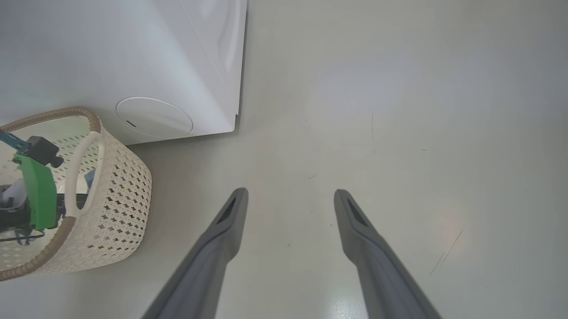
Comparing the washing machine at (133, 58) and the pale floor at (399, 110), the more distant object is the pale floor.
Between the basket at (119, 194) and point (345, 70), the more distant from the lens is point (345, 70).
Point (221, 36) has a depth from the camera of 369 mm.
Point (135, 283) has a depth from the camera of 304 mm.
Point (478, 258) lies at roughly 246 mm from the camera.
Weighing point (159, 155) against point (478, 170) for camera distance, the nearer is point (478, 170).
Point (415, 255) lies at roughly 260 mm from the camera.
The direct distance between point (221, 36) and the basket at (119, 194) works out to 296 mm.
